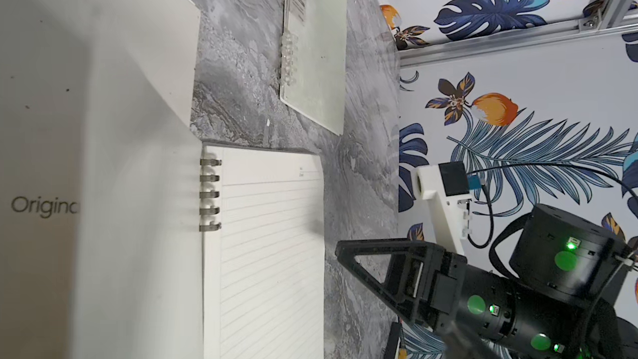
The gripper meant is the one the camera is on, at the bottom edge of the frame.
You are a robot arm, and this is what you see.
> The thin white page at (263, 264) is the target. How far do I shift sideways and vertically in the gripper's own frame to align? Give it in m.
0.032 m left, then 0.111 m down
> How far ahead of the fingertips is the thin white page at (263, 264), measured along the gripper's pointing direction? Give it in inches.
around 5.8 in
